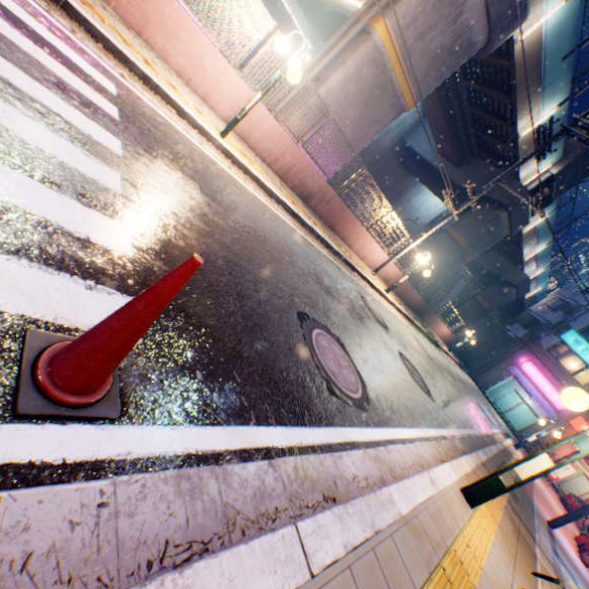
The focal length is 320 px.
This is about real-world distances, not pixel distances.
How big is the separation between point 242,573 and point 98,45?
20.7ft

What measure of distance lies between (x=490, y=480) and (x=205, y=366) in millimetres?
4136

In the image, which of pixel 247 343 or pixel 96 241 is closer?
pixel 96 241

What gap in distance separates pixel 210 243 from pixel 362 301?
6.37 meters

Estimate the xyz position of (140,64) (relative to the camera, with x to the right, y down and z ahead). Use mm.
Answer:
(-2445, -3655, 5066)

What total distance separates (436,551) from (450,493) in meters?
1.44

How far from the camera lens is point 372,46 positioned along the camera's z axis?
9.34 metres

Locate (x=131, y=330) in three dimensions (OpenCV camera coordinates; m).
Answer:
(-0.64, 0.14, 1.29)

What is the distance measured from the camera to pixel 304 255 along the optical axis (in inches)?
271

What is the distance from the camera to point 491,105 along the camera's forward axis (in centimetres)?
1587

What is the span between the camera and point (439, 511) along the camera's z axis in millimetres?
3298

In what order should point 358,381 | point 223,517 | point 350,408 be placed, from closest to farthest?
1. point 223,517
2. point 350,408
3. point 358,381

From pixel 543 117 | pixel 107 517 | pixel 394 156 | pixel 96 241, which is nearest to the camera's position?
pixel 107 517

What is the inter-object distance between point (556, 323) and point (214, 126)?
35.7 m

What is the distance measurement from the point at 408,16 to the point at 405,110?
2792 millimetres

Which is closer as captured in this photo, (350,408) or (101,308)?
(101,308)

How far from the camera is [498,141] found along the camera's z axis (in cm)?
1726

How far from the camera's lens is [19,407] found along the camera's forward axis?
48.3 inches

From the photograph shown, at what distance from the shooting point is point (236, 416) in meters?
2.15

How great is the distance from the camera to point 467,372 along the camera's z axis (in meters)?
31.6

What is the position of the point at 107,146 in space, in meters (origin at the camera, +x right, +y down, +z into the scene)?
(-1.76, -1.40, 3.03)

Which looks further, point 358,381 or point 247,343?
point 358,381

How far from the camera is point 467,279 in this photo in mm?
49448
